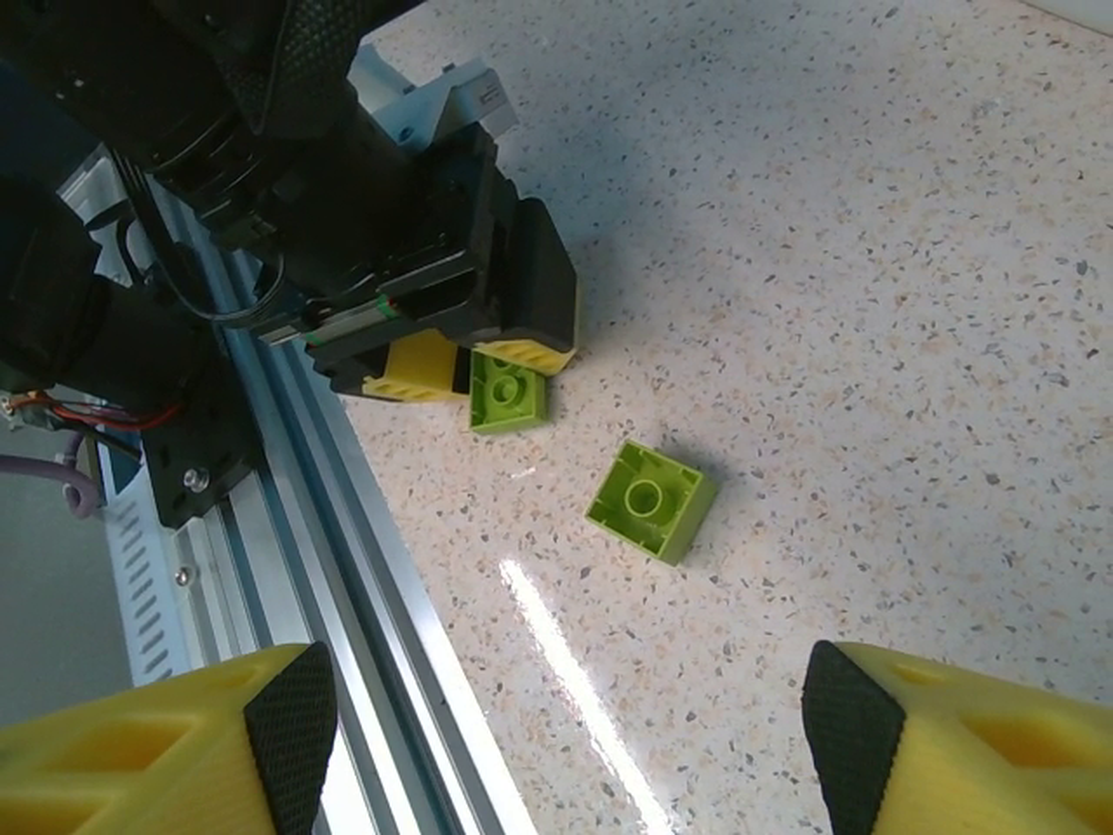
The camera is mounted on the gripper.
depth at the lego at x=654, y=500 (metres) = 0.237
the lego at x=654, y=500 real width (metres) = 0.035
